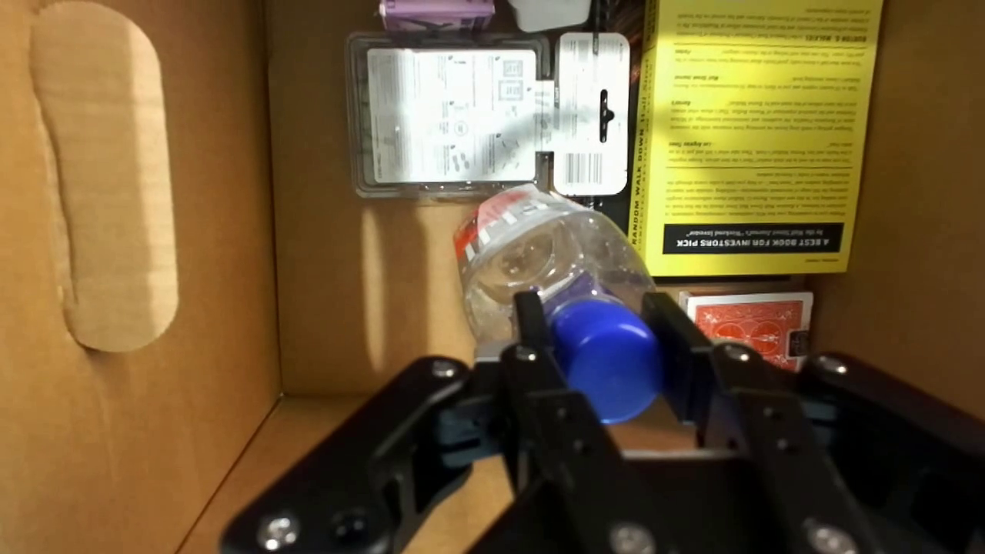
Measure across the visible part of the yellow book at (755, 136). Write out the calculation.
Actual size ≈ 14.3 cm
Opposite edges: (638, 127), (863, 145)
Size in the image = √((863 − 638)² + (145 − 127)²) = 226 px
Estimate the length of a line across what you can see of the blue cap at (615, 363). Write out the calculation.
Actual size ≈ 3.6 cm
Opposite edges: (563, 305), (651, 403)
Size in the image = √((651 − 563)² + (403 − 305)²) = 132 px
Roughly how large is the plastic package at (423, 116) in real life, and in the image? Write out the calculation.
Actual size ≈ 11.4 cm
Opposite edges: (349, 115), (534, 118)
Size in the image = √((534 − 349)² + (118 − 115)²) = 185 px
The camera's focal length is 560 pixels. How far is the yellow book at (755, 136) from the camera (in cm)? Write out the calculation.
Depth = focal length × actual size ÷ size in the image = 560 × 14.3 ÷ 226 = 35.4 cm
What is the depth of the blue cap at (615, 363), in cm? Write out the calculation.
Depth = focal length × actual size ÷ size in the image = 560 × 3.6 ÷ 132 = 15.3 cm
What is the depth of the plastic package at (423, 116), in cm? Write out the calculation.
Depth = focal length × actual size ÷ size in the image = 560 × 11.4 ÷ 185 = 34.5 cm
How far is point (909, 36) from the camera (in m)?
0.325
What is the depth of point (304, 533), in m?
0.078
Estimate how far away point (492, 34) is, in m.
0.342
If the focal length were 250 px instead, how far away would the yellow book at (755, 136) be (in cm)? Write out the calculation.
Depth = focal length × actual size ÷ size in the image = 250 × 14.3 ÷ 226 = 15.8 cm
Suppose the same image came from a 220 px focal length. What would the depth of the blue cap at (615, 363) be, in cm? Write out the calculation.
Depth = focal length × actual size ÷ size in the image = 220 × 3.6 ÷ 132 = 6.0 cm
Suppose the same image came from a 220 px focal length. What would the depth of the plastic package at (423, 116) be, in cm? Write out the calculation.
Depth = focal length × actual size ÷ size in the image = 220 × 11.4 ÷ 185 = 13.6 cm
